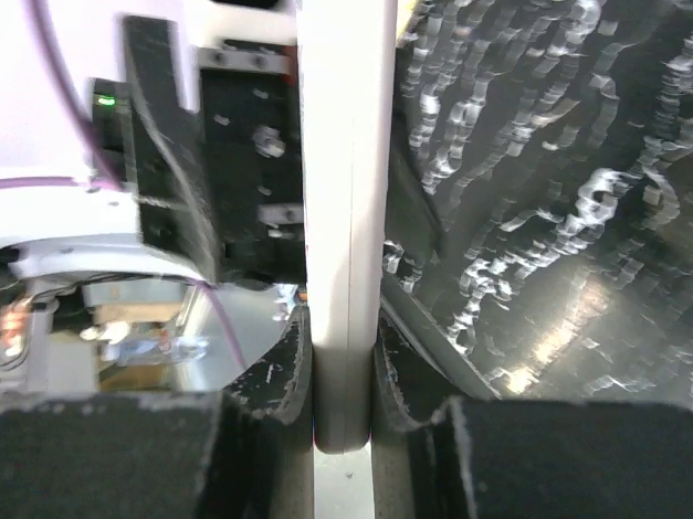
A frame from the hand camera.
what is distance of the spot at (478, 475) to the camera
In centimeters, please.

Estimated at 3.2 centimeters.

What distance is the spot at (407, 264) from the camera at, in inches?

Close to 18.9 inches.

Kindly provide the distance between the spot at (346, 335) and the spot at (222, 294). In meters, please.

About 0.806 meters, straight-line.

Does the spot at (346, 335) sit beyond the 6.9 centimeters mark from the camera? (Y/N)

Y

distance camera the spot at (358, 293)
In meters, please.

The depth is 0.102 meters.

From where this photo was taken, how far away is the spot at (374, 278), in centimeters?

10.1 centimeters.

